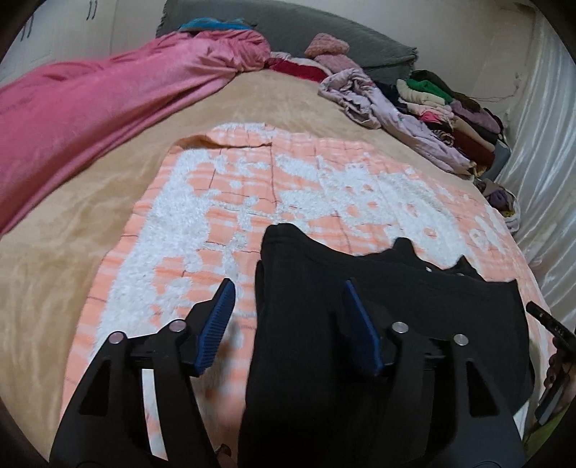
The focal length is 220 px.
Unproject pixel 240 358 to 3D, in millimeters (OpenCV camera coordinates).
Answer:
(-32, 87, 131)

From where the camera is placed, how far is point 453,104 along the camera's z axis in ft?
3.707

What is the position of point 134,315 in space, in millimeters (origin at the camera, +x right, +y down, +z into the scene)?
(-114, 64, 127)

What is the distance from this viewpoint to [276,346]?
119 mm

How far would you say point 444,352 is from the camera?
59 mm

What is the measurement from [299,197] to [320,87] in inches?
31.27

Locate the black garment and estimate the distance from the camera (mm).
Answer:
[324, 324], 133 mm

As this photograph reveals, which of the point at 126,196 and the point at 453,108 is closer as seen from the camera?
the point at 126,196

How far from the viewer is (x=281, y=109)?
1.776ft

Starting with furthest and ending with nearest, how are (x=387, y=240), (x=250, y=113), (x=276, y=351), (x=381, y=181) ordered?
(x=250, y=113), (x=381, y=181), (x=387, y=240), (x=276, y=351)

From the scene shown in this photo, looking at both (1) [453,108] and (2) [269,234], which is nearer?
(2) [269,234]

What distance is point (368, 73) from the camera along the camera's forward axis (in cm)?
136.4

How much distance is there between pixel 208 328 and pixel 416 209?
0.365 metres

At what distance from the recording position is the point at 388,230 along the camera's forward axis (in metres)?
0.271

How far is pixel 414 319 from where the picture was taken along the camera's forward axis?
153mm

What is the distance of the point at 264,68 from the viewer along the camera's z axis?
1159mm

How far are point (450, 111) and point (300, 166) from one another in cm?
163.7

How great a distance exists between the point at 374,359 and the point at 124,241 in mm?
214
